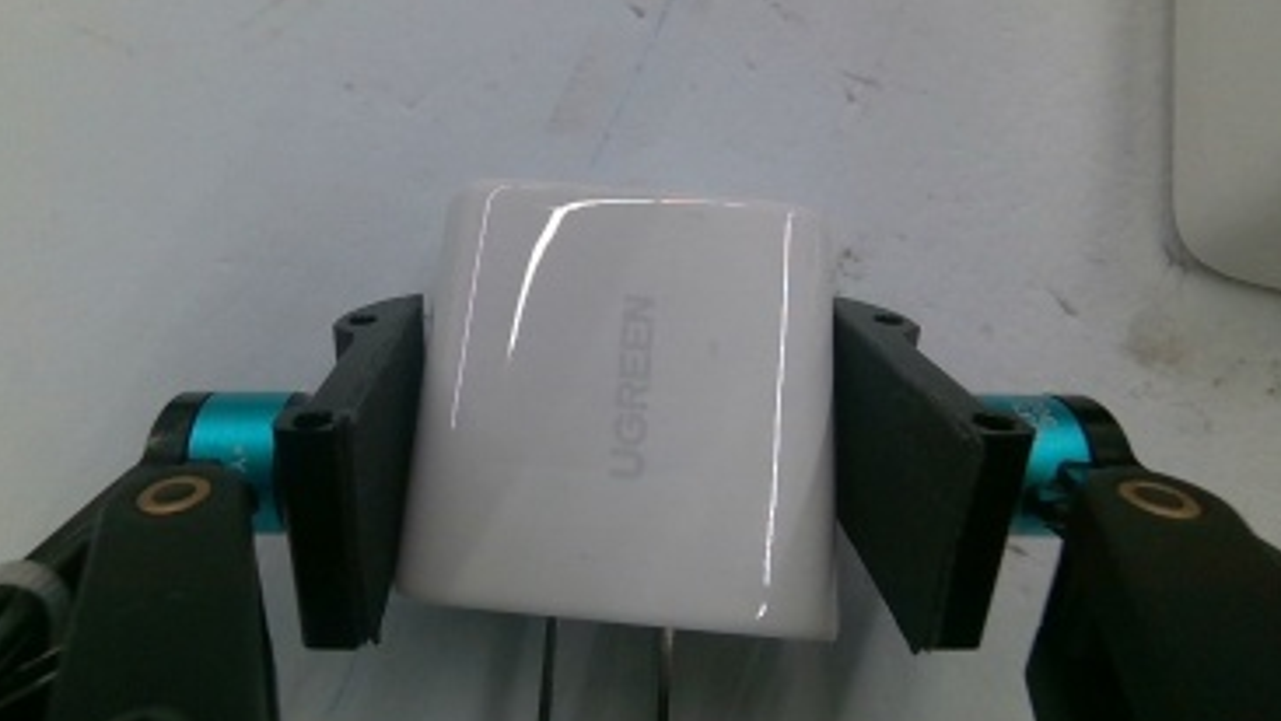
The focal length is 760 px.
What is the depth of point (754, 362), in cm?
7.5
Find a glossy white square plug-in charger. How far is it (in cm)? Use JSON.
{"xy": [624, 474], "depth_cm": 7.2}
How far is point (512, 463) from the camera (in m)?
0.074
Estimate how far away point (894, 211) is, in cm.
12.0
